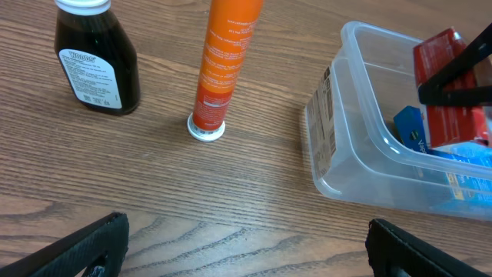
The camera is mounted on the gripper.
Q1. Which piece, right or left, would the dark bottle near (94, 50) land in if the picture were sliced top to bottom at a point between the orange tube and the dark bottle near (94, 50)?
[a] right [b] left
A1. [b] left

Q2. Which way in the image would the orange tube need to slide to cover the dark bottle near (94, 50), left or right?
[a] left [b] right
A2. [a] left

